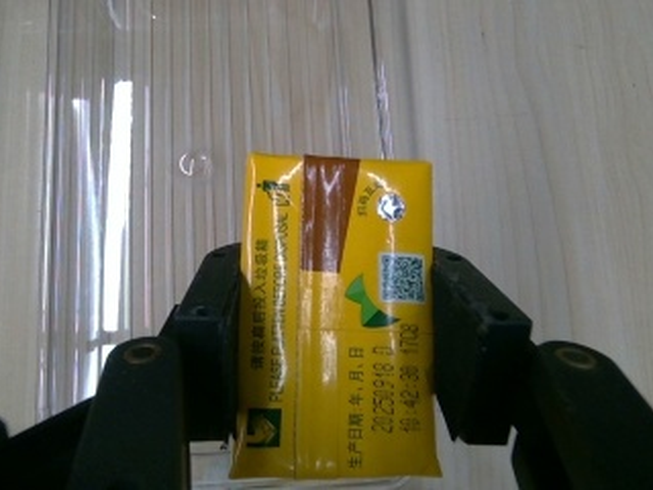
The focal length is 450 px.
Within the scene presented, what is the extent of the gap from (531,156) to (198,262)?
7.03 inches

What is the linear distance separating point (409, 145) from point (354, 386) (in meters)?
0.18

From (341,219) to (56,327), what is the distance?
0.19m

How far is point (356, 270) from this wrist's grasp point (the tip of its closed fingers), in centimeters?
3.7

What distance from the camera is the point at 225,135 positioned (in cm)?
22.4

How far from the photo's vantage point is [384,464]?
73mm

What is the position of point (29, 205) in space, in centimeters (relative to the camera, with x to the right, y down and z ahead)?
(-14.8, -2.0, 20.8)

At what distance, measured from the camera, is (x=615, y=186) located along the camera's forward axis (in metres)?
0.24

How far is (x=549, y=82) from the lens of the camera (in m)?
0.25

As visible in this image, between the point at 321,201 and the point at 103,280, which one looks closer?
the point at 321,201

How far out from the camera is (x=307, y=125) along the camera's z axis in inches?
9.01

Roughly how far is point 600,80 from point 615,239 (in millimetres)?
87

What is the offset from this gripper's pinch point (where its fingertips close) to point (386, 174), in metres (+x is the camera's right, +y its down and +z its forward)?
(0.012, -0.019, -0.032)

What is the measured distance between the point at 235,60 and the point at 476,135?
0.13 metres

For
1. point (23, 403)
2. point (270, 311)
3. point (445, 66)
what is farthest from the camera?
point (445, 66)

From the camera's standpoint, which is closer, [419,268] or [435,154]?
[419,268]

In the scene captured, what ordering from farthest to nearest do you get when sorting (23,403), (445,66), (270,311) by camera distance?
(445,66), (23,403), (270,311)

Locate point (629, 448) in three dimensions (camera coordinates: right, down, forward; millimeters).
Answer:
(31, 21, 48)

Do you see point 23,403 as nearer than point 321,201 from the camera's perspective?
No

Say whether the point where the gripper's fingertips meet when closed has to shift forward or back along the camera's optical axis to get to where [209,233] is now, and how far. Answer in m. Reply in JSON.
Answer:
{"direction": "forward", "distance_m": 0.103}

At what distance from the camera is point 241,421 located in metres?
0.07

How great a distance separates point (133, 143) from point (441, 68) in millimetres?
166

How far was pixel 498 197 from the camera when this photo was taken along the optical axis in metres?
0.23

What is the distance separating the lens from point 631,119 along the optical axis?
0.814ft

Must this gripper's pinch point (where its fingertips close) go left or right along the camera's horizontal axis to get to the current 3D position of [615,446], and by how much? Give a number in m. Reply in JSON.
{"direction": "right", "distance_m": 0.031}

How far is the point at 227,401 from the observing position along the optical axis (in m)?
0.06

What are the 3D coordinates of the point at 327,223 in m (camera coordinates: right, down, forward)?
(0.000, -0.004, 0.077)
